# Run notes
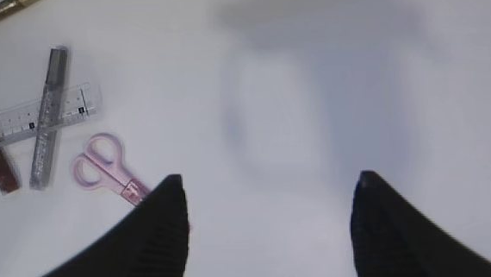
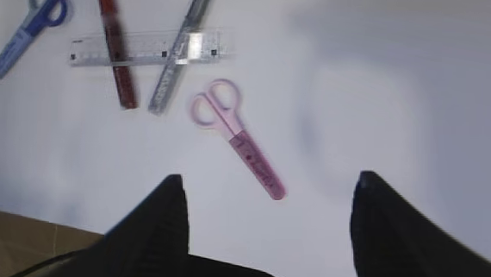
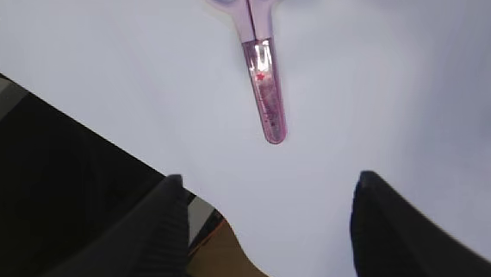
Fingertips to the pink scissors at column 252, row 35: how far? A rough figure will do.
I'd put it at 15 centimetres.
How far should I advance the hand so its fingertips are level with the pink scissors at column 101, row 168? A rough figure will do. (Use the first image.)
23 centimetres in the pointing direction.
